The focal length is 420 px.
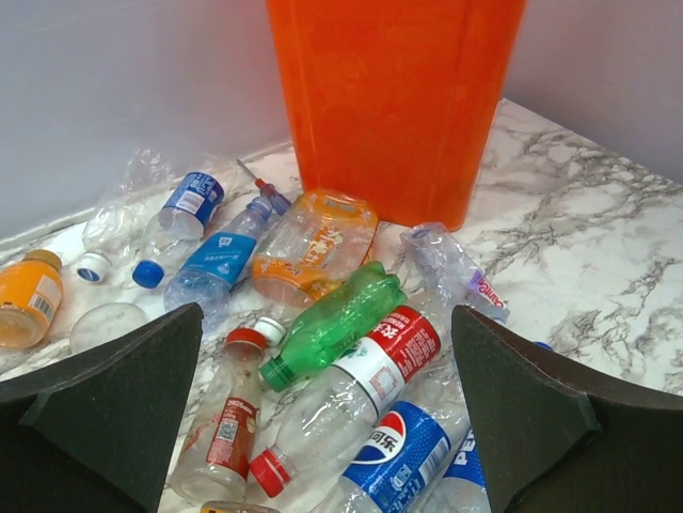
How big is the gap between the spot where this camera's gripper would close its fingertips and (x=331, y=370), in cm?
21.9

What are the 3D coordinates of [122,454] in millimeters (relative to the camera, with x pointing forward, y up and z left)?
(96, -45, 52)

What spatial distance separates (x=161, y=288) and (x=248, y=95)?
1.077 feet

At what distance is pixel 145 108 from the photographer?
57.5 centimetres

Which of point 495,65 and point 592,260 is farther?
point 592,260

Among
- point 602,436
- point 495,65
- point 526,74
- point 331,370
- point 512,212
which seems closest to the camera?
point 602,436

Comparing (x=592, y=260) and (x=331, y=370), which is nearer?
(x=331, y=370)

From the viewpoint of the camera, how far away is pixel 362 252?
0.464 m

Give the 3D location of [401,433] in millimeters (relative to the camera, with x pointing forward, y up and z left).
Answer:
(315, -130, -43)

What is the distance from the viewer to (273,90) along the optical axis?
2.151ft

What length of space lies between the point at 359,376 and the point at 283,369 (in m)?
0.083

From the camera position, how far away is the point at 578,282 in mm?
486

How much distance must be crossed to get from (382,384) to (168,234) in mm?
336

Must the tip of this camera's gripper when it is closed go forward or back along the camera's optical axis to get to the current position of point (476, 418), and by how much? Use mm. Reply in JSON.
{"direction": "back", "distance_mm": 28}

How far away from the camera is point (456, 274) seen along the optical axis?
48.2 cm

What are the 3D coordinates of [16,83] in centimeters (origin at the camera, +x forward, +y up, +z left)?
(48.4, 20.7, 38.4)

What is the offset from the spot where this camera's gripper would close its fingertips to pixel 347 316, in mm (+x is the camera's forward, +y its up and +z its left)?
(249, -33, -9)

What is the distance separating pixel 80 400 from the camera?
8.1 centimetres

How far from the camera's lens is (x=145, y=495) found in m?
0.107

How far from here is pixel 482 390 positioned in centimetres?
11.6

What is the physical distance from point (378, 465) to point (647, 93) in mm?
674

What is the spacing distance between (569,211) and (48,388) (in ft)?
2.037

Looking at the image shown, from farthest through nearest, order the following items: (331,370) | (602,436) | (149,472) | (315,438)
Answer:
(331,370) → (315,438) → (149,472) → (602,436)

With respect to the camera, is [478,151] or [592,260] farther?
[592,260]

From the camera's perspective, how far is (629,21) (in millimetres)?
609

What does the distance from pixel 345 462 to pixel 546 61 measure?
2.440 ft

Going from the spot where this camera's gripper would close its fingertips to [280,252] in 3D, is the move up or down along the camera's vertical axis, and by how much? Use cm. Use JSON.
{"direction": "up", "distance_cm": 2.9}
